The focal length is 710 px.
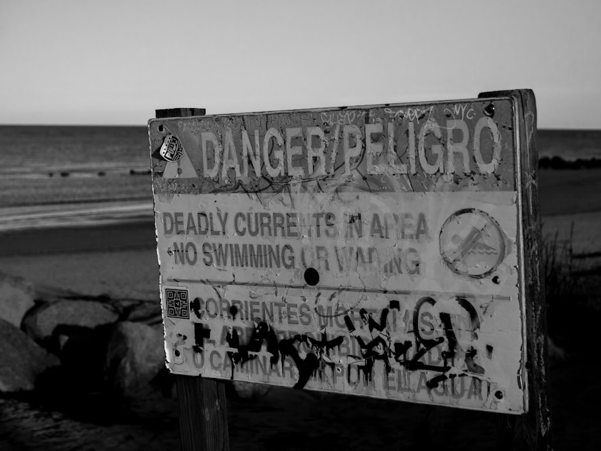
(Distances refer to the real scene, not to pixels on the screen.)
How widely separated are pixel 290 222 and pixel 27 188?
27.0 meters

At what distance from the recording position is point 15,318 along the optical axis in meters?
6.37

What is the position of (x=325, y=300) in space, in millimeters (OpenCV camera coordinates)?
(82, 246, 2319)

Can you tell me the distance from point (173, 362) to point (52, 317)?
3.89 meters

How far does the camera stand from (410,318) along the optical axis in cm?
218

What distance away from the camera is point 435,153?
6.94 ft

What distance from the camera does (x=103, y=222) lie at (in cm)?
1615

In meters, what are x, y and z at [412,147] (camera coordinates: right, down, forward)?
(0.34, -0.24, 2.15)

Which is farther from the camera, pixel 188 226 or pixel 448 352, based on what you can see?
pixel 188 226

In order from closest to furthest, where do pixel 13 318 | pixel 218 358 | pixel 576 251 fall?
pixel 218 358, pixel 13 318, pixel 576 251

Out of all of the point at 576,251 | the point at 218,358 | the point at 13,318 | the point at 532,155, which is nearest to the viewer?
the point at 532,155

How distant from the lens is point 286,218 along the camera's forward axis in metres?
2.38

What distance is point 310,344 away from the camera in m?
2.36

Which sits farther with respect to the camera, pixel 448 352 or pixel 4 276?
pixel 4 276

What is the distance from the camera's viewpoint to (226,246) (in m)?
2.51

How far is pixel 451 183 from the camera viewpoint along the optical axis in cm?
210

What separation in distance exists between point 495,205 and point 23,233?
14.5 metres

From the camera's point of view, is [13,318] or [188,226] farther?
[13,318]

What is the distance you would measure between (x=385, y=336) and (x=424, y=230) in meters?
0.36

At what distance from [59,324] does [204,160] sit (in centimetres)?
412

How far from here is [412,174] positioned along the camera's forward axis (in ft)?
7.06

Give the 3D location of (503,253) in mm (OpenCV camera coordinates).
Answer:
(585, 80, 2031)

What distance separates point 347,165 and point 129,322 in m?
3.57
